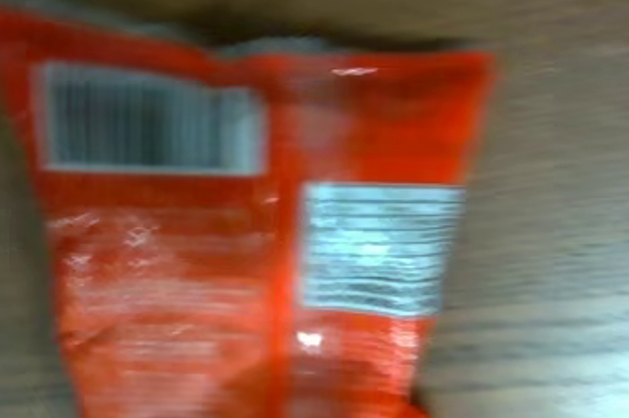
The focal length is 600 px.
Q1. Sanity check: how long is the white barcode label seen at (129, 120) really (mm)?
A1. 52 millimetres

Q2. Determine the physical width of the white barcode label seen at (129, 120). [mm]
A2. 22 millimetres

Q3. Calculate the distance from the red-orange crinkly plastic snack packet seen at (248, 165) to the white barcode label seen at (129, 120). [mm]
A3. 29 millimetres

